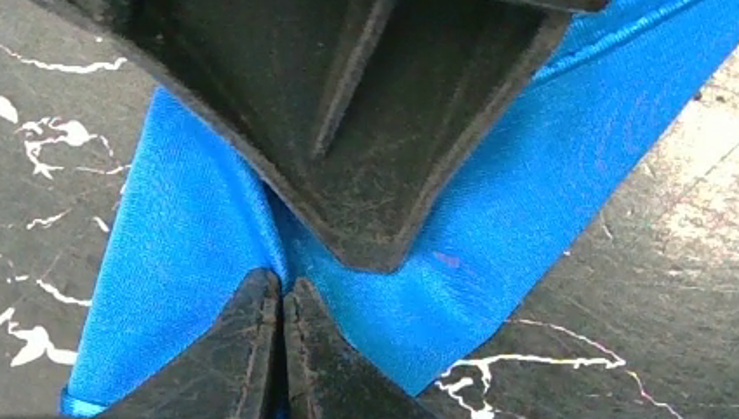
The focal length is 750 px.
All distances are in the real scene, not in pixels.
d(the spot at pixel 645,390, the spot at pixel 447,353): 4 centimetres
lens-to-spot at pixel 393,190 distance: 14 centimetres
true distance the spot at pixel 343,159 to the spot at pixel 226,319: 4 centimetres
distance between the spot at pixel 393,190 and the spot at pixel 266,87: 3 centimetres
